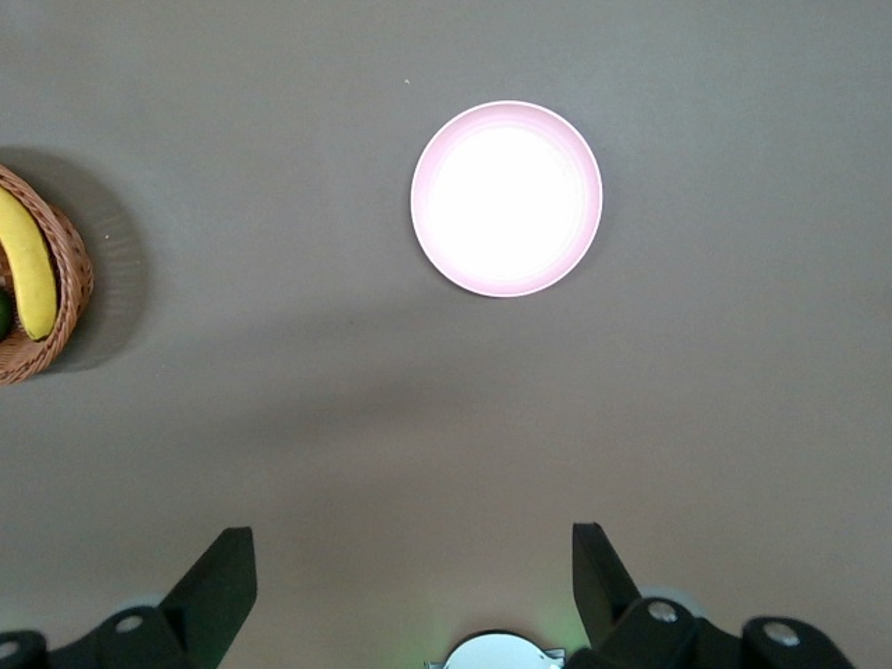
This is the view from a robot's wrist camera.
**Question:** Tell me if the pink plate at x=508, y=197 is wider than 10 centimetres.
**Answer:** yep

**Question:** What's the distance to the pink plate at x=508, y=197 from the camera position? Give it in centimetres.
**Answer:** about 56.9 centimetres

